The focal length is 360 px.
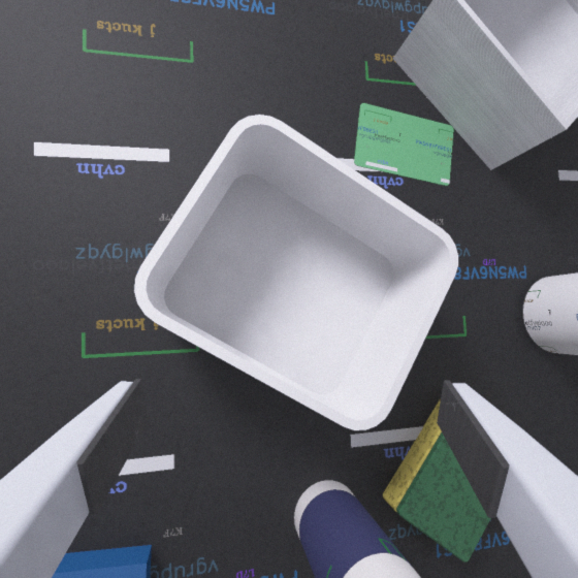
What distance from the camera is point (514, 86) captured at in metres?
0.256

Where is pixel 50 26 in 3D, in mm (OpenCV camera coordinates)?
(-167, -184, 255)

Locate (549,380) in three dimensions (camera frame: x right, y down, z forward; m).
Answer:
(0.225, 0.079, 0.314)

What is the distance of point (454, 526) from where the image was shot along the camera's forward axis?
10.06 inches

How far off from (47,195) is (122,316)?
3.74 inches

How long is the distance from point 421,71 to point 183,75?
19.1 cm

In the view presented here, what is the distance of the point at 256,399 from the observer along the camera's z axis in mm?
262

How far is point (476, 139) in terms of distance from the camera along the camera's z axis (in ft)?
1.013

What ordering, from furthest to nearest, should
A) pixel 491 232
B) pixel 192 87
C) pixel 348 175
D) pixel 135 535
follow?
pixel 491 232 → pixel 192 87 → pixel 135 535 → pixel 348 175

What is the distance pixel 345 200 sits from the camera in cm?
24.0

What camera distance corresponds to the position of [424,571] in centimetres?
27.7

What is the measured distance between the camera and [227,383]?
25.9cm

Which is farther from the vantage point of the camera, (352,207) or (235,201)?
(235,201)

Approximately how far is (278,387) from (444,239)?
132 mm

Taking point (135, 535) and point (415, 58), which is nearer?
point (135, 535)

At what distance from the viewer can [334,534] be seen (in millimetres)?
207

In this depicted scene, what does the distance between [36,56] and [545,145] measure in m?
0.419
